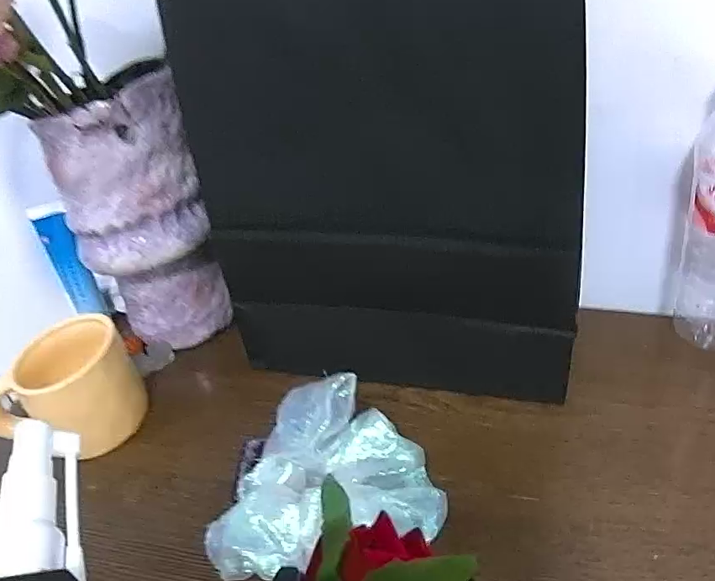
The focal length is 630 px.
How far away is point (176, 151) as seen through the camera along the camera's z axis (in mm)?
466

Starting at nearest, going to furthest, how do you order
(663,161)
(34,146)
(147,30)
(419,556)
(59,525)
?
(419,556), (59,525), (663,161), (147,30), (34,146)

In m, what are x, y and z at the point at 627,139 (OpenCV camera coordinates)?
(0.200, -0.123, 0.436)

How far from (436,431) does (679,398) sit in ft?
0.601

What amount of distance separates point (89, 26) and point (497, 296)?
0.429m

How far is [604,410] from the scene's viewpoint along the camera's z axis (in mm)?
413

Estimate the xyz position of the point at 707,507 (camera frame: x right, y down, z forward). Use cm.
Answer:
(22.1, 12.5, 33.0)

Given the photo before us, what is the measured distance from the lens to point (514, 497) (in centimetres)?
36.4

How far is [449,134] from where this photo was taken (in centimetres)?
34.4

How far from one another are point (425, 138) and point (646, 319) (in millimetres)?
270

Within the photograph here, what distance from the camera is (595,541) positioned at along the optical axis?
327 millimetres

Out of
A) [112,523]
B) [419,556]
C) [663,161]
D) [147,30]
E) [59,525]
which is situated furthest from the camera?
[147,30]

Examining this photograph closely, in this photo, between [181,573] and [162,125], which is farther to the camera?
[162,125]

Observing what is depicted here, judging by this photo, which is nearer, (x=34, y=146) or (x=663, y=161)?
(x=663, y=161)

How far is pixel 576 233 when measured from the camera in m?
0.348

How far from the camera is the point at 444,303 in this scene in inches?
16.19

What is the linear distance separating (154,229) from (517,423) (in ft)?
1.013

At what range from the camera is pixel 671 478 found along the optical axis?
0.353 m

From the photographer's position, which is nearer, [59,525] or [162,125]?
[59,525]

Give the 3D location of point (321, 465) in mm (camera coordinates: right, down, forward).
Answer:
(-21, 99, 345)

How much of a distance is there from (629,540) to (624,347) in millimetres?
182

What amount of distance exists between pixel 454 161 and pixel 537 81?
0.069 meters

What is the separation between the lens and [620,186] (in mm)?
460
